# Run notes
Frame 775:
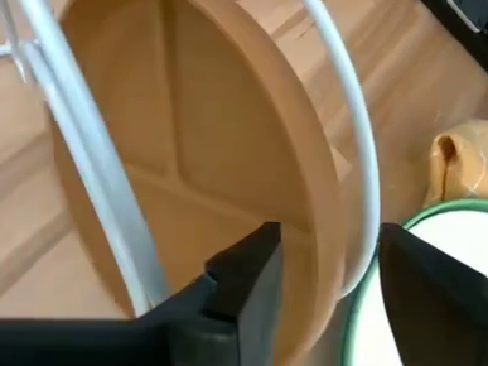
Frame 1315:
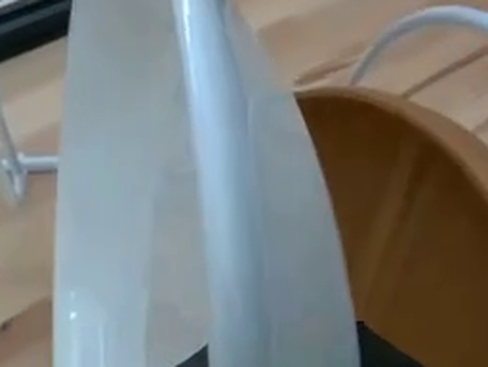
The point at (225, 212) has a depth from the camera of 0.064 m.
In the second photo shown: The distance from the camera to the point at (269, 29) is 0.427 m.
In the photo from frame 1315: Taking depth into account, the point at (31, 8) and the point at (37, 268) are 0.178 m apart.
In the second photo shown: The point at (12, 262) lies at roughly 0.301 m from the camera.
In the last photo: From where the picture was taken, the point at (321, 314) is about 0.074 m away.
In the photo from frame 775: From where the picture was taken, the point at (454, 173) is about 0.346 m away.
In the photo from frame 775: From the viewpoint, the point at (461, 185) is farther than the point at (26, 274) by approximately 0.096 m.
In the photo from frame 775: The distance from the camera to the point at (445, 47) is 0.427 m.
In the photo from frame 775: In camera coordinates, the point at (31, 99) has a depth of 0.274 m.
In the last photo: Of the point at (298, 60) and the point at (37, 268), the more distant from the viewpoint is the point at (298, 60).
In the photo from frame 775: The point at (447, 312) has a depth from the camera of 0.065 m.
